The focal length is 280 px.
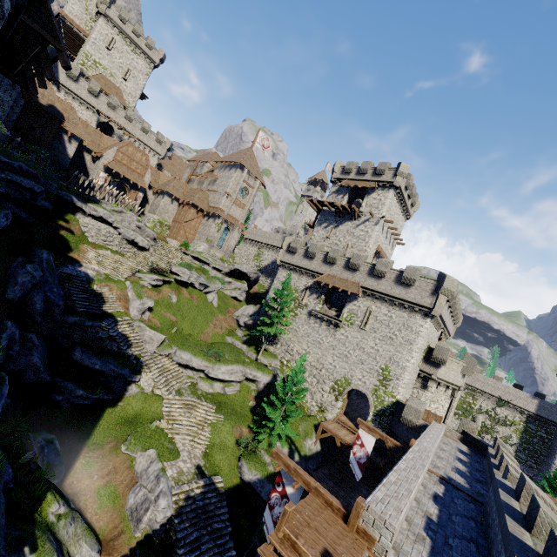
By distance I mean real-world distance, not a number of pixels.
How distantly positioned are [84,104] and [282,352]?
4982 centimetres

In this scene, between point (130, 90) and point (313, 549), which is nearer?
point (313, 549)

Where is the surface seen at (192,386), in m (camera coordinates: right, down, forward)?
(-7.95, 10.05, 25.83)

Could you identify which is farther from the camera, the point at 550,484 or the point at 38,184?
the point at 550,484

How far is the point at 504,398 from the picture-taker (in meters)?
48.0

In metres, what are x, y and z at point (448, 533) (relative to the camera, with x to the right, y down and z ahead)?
(6.38, 9.57, 10.44)

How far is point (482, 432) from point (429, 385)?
3181 cm

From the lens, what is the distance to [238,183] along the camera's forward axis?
1790 inches

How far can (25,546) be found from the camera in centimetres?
1058

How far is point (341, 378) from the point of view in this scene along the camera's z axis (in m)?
29.8

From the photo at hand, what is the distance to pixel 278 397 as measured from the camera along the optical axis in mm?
24859

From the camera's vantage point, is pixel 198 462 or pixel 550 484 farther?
pixel 550 484

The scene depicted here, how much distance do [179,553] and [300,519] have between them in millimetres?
11510

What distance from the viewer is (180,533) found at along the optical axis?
15086 mm

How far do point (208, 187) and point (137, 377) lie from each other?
115 ft

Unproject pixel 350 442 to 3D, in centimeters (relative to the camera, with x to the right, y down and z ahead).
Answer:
(649, 1482, 2516)

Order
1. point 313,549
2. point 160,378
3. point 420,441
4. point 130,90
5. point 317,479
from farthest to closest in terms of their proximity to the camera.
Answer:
point 130,90
point 160,378
point 317,479
point 420,441
point 313,549

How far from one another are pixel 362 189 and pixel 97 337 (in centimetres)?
3847

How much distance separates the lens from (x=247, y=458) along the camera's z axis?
21391 mm

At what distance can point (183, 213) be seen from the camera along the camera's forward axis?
1741 inches

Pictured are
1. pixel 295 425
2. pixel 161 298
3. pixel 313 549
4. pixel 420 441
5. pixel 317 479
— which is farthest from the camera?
pixel 161 298

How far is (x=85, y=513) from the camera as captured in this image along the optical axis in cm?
1491

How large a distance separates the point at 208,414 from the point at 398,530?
17.6 metres
